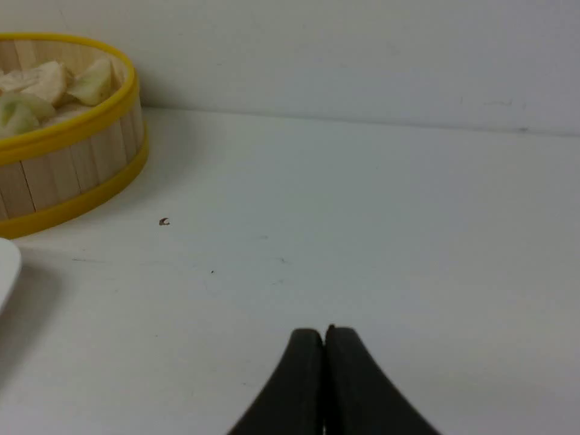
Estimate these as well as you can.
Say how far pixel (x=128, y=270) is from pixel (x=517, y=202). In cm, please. The straight-line distance between pixel (x=128, y=270) and pixel (x=517, y=202) is 30.0 cm.
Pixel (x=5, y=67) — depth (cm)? From where the picture was taken, pixel (x=5, y=67) is about 54.3 cm away.
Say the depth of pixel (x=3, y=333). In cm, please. Pixel (x=3, y=333) sits 31.9 cm from the camera.
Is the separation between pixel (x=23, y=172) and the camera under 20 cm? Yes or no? no
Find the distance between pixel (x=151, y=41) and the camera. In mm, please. Pixel (x=151, y=41) sits 546 mm from the camera.
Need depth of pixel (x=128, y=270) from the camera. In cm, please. From the viewpoint of this photo, pixel (x=128, y=270) is 36.6 cm away.
